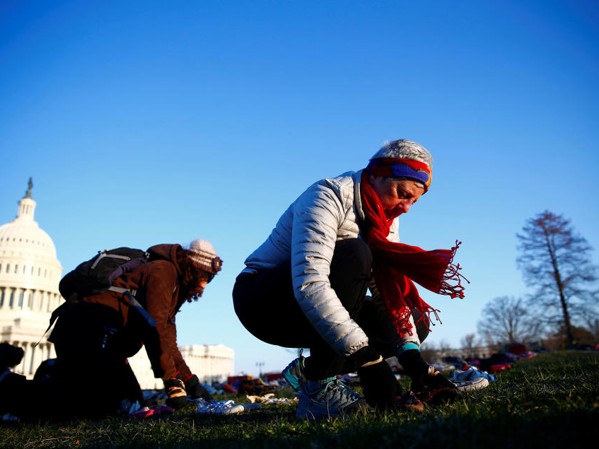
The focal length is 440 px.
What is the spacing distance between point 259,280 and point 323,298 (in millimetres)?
666

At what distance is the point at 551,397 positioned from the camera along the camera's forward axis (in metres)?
2.03

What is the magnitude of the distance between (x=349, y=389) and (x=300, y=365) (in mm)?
1140

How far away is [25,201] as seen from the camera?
3080 inches

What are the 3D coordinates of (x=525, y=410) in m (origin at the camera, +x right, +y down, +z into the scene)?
(0.94, 0.77, 1.82)

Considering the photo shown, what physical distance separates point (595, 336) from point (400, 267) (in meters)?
35.7

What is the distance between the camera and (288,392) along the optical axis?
664 cm

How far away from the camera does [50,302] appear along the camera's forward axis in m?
71.6

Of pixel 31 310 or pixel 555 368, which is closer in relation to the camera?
pixel 555 368

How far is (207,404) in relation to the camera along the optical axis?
13.6 feet

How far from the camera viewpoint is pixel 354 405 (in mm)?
2621

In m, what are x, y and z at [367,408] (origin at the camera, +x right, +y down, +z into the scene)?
(0.40, 1.09, 2.60)

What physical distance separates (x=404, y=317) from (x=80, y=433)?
2.31 m

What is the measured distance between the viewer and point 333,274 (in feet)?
8.59

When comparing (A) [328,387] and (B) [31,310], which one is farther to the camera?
(B) [31,310]

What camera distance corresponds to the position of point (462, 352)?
4090 cm

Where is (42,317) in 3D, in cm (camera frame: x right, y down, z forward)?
(-3972, 1434, 6728)

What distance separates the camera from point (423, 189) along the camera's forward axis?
9.76 ft

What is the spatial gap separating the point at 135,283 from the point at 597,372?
423 cm

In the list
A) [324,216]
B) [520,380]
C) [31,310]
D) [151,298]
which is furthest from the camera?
[31,310]

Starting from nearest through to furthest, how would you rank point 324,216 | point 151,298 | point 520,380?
point 324,216 → point 520,380 → point 151,298

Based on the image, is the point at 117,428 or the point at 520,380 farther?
the point at 520,380

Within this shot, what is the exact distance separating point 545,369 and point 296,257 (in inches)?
146
